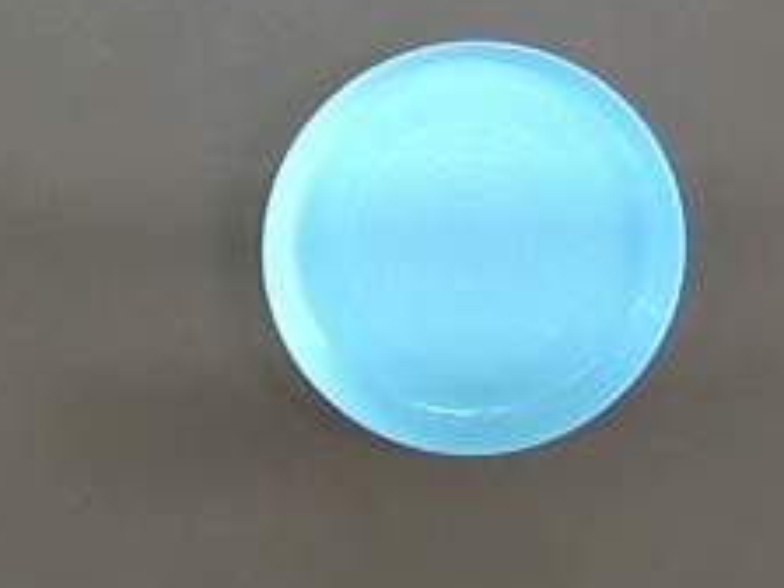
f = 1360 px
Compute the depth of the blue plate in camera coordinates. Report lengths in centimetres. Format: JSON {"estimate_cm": 60.2}
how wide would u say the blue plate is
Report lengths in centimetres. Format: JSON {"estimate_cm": 18.4}
